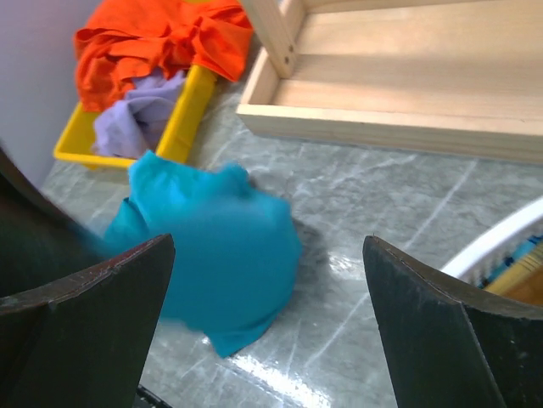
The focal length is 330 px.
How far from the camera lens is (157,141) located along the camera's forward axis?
49.2 centimetres

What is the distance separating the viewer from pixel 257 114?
427mm

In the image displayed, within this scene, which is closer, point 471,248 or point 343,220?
point 471,248

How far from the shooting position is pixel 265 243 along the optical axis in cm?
31.9

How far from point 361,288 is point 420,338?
0.270 meters

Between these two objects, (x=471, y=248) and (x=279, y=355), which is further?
(x=279, y=355)

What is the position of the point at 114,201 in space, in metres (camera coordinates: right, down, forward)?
(-0.270, -0.001, 0.546)

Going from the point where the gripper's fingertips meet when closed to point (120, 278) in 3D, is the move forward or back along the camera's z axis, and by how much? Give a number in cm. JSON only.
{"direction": "back", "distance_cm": 4.8}

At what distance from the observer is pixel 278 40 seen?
0.447m

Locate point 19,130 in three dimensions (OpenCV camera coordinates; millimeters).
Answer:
(-497, -138, 633)

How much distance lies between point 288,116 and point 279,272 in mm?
189

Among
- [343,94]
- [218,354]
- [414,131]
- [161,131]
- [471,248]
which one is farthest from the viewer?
[161,131]

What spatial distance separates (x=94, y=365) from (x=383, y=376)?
296 mm

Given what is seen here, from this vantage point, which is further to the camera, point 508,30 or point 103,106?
point 103,106

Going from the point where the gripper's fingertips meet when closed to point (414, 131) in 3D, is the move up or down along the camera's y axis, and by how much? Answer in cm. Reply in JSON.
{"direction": "up", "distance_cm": 9.3}

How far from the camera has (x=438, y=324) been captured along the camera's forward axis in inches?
3.14

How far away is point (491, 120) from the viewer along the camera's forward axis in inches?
12.29

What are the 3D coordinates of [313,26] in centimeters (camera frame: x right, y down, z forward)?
(5.5, -27.0, 51.2)

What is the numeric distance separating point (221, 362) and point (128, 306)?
309 mm

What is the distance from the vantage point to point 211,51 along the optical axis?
0.495 meters

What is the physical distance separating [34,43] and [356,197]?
0.672 metres

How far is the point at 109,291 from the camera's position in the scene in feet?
0.310

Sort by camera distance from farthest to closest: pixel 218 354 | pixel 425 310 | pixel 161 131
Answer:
1. pixel 161 131
2. pixel 218 354
3. pixel 425 310

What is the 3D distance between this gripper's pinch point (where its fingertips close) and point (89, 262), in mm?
114

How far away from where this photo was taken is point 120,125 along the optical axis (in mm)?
450

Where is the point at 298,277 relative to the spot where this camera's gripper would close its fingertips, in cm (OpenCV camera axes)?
(2.8, 6.7, 23.1)

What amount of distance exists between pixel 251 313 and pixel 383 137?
9.49 inches
